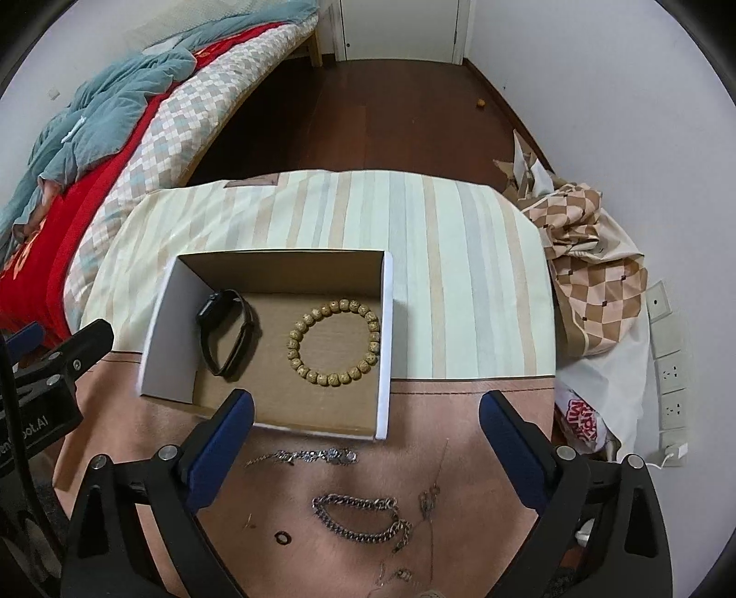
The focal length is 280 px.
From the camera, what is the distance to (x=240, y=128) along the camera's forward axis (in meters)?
1.110

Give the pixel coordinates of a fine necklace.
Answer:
[433,497]

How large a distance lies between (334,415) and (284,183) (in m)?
0.263

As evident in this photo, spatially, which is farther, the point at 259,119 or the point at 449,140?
the point at 259,119

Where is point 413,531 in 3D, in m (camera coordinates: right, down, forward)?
(0.038, 0.173, 0.173)

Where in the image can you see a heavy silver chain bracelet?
(364, 518)

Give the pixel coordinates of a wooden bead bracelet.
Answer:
(334, 343)

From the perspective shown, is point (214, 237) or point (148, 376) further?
point (214, 237)

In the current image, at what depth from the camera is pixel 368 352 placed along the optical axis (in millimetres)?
226

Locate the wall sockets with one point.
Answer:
(674, 373)

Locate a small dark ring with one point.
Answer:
[281,537]

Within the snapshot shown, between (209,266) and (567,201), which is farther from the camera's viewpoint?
(567,201)

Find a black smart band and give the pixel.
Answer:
(228, 334)

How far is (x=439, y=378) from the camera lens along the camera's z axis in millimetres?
220

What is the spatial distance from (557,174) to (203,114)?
3.793 feet

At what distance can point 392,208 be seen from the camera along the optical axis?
0.929 ft

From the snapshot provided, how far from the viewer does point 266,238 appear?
10.87 inches

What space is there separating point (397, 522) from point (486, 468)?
83 mm

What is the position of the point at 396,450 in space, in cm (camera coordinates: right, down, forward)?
(2.3, 10.6, 20.1)

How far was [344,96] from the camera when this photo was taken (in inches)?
46.42

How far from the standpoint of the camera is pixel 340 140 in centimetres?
100.9

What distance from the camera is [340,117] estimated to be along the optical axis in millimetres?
1086

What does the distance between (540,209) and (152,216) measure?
750 mm
